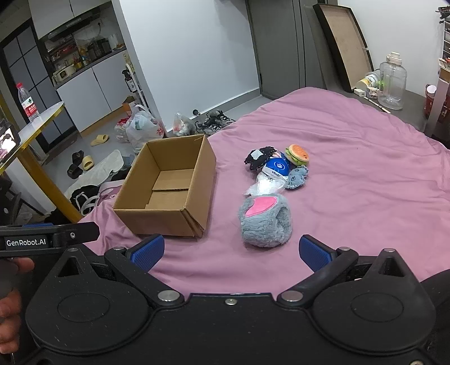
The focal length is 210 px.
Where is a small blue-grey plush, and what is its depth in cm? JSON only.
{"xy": [297, 177], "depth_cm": 39.8}
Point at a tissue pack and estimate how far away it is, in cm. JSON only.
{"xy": [270, 177], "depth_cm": 41.6}
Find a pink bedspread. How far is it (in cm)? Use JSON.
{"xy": [351, 168], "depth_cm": 39.6}
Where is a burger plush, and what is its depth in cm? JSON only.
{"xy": [297, 154], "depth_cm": 41.4}
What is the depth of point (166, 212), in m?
0.312
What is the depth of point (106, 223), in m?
0.407
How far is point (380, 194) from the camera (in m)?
0.333
